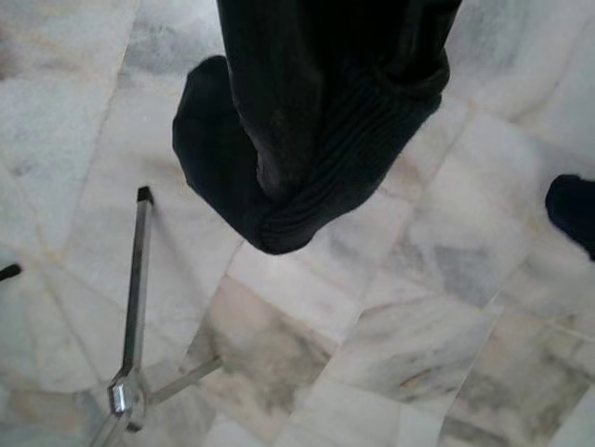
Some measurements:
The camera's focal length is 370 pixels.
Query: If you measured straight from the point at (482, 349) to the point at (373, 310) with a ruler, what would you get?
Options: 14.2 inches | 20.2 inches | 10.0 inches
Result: 10.0 inches
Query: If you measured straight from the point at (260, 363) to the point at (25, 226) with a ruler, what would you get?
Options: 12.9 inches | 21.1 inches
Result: 21.1 inches
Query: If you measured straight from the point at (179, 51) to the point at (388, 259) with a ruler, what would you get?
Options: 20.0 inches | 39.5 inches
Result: 20.0 inches
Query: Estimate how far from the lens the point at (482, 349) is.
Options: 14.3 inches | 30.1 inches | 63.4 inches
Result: 30.1 inches
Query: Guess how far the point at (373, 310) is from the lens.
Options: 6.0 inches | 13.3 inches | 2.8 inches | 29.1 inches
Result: 29.1 inches
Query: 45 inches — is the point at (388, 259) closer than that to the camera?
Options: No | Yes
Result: Yes
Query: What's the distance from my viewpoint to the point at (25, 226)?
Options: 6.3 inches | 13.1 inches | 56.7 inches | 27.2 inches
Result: 27.2 inches
